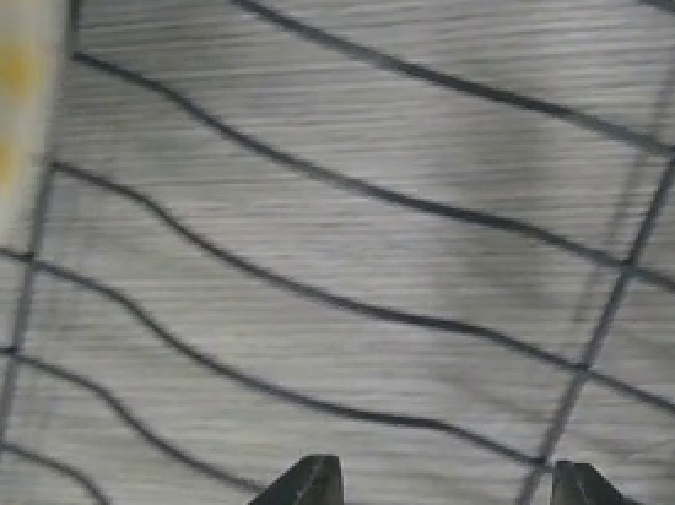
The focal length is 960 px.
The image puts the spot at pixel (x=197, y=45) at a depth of 240 millimeters.
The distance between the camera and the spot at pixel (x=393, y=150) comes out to 231 millimeters.
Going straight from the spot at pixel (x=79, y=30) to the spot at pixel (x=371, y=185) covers 80 millimeters.
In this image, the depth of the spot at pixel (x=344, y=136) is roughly 234 millimeters.
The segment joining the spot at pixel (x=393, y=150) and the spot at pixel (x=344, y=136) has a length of 12 millimeters.
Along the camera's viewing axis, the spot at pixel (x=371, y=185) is 234 millimeters out.
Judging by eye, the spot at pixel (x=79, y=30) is 248 millimeters from the camera.
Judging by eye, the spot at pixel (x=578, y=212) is 220 millimeters from the camera.
